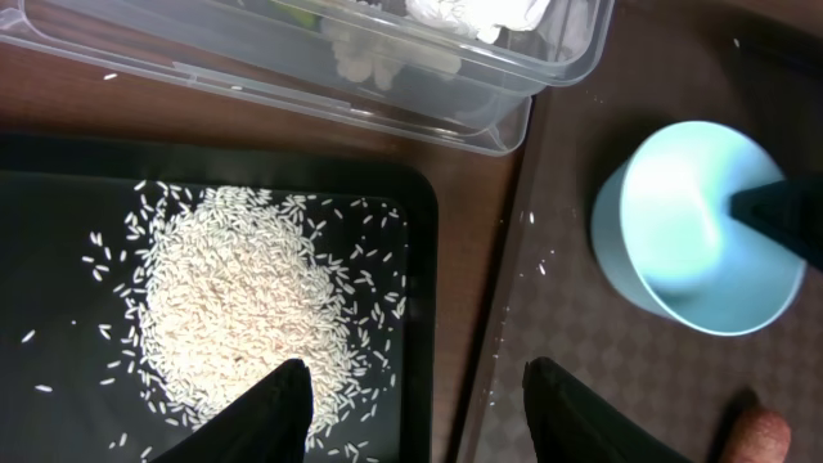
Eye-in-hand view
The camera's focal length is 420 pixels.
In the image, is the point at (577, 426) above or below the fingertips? Below.
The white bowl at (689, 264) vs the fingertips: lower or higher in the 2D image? Higher.
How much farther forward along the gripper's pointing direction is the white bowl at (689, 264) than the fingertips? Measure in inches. Approx. 6.5in.
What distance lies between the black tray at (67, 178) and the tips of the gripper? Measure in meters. Approx. 0.241m.
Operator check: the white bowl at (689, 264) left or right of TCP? Right.
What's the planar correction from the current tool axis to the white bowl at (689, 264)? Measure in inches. Right: 7.1in / down: 2.6in.
